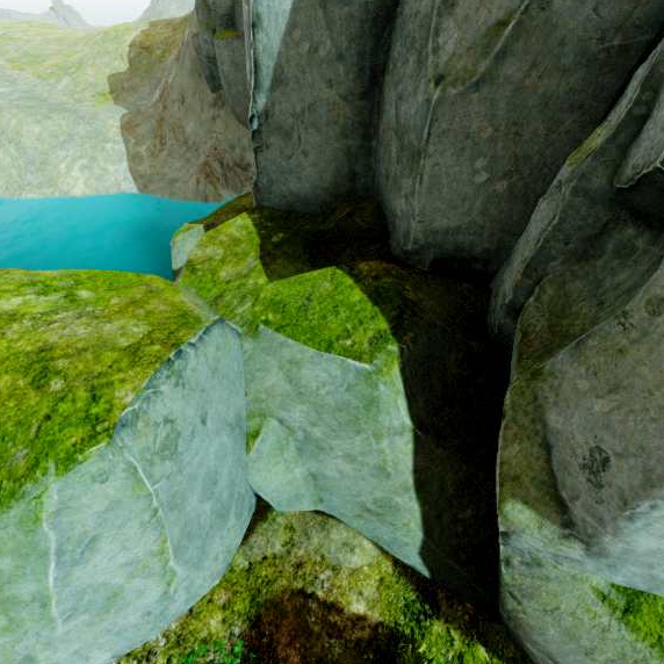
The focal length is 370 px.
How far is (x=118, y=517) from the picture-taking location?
2.35 meters

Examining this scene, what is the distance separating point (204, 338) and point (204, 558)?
70.0 inches

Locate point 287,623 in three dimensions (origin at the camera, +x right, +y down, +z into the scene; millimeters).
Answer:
(-372, 2443, 3175)

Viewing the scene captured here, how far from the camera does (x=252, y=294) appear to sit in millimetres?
4066

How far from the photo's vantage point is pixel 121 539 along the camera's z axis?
240 centimetres

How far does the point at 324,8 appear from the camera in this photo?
483cm

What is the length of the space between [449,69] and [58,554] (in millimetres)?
5266

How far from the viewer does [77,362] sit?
242 centimetres

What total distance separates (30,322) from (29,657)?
2166mm

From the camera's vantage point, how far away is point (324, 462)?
3952 mm

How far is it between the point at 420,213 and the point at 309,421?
3.13 meters

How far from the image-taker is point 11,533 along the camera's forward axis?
205 centimetres

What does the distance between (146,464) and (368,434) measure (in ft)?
6.42

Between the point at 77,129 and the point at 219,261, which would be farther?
the point at 77,129

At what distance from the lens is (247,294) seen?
4129 millimetres

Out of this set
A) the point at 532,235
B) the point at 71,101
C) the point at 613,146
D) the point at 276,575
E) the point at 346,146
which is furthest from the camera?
the point at 71,101

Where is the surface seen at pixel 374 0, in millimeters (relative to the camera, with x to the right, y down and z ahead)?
(552, -4300, 4713)

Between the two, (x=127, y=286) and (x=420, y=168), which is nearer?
(x=127, y=286)

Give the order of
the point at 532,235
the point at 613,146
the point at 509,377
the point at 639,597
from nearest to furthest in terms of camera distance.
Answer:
the point at 639,597 < the point at 613,146 < the point at 532,235 < the point at 509,377

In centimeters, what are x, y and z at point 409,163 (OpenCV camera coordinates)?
(102, -222, 482)

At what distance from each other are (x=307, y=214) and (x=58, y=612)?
6576mm

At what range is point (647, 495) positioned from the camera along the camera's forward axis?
1.98 m

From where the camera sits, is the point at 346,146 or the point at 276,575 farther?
the point at 346,146
